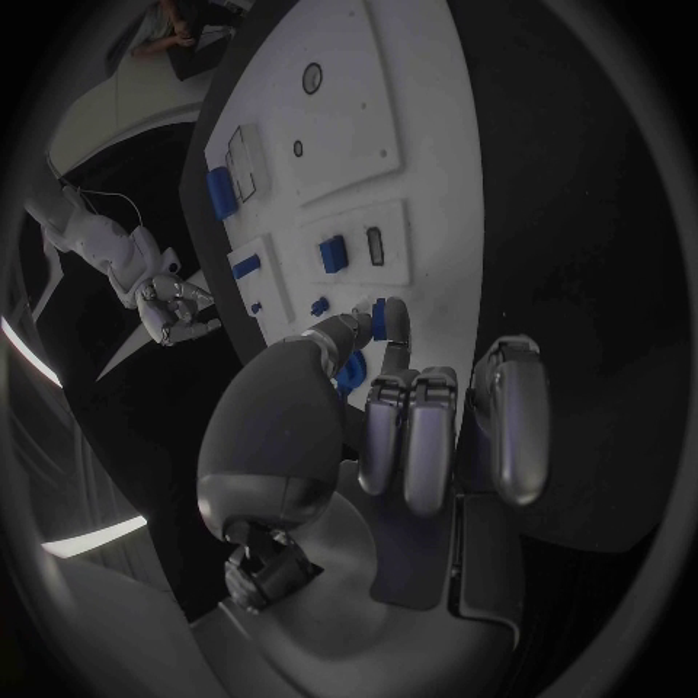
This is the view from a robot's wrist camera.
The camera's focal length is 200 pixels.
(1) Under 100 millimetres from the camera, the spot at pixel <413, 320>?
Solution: no
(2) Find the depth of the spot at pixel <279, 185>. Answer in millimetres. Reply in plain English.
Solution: Along the camera's viewing axis, the spot at pixel <279, 185> is 176 millimetres out.
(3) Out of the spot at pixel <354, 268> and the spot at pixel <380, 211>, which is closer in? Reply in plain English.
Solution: Comparing how far the spot at pixel <354, 268> and the spot at pixel <380, 211> are from the camera, the nearer is the spot at pixel <380, 211>.
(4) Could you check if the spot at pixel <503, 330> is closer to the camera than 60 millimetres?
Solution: no
